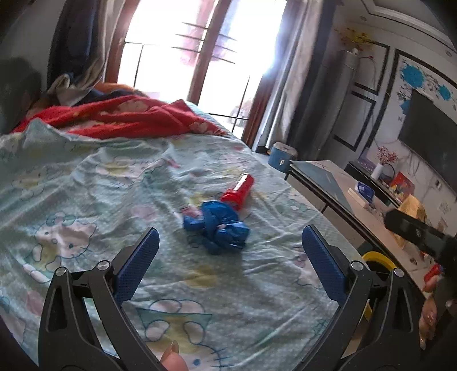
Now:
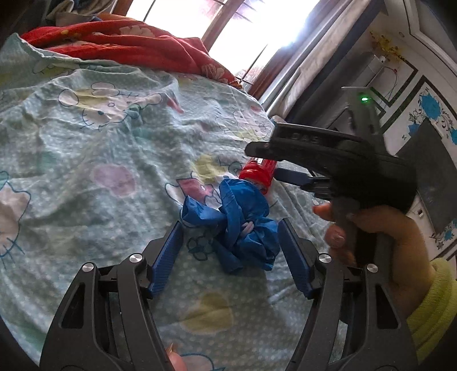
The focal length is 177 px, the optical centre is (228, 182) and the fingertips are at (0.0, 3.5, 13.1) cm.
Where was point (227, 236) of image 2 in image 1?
[207, 232]
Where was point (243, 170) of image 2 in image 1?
[222, 196]
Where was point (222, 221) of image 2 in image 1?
[203, 224]
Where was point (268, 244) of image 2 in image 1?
[233, 234]
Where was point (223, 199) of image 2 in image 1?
[203, 213]
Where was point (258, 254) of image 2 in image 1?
[226, 239]
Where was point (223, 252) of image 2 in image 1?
[207, 242]
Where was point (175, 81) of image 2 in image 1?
[171, 145]
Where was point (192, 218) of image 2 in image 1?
[187, 226]
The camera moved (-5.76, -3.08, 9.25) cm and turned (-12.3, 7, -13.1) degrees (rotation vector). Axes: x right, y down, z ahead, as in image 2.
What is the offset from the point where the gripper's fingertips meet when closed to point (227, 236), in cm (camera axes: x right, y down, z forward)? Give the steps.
Same point in image 1: (207, 232)
Lens distortion: small
With the camera's turn undone = (207, 232) rotated by (12.3, -7, 13.1) degrees = (179, 185)
Shift in y = 185 - 236 = -51 px
Pixels from centre = 185 - 182 = 3 px
Depth = (focal length * move down - pixels from centre * move ahead) / shift = (177 * (-3.08) - 3 * 9.25) / (-51) = (-545.16 - 27.75) / (-51) = -572.91 / (-51) = 11.2 cm
Right of the camera: about -0.1 cm
Down from the camera: about 3.6 cm
From the fingertips = (right, down, depth) - fingertips = (-0.1, 3.6, 11.2) - (0.0, 3.5, 13.1) = (-0.1, 0.1, -1.9) cm
Between the fingers? yes
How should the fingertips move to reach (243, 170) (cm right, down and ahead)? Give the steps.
Same point in image 1: (222, 196)
Lens distortion: small
With the camera's turn undone = (222, 196) rotated by (12.3, -7, 13.1) degrees = (201, 154)
Shift in x = 201 - 243 = -42 px
Pixels from centre = 201 - 228 = -27 px
Depth = (focal length * move right - pixels from centre * move ahead) / shift = (177 * (-5.76) - (-27) * 9.25) / (-42) = (-1019.52 - (-249.75)) / (-42) = -769.77 / (-42) = 18.3 cm
Right of the camera = (x - centre x) * depth / focal length = (243 - 228) * 18.3 / 177 = 1.6 cm
Down from the camera = (y - centre y) * depth / focal length = (170 - 182) * 18.3 / 177 = -1.2 cm
From the fingertips = (right, down, depth) - fingertips = (1.6, -1.2, 18.3) - (0.0, 3.5, 13.1) = (1.6, -4.7, 5.2) cm
Between the fingers? no
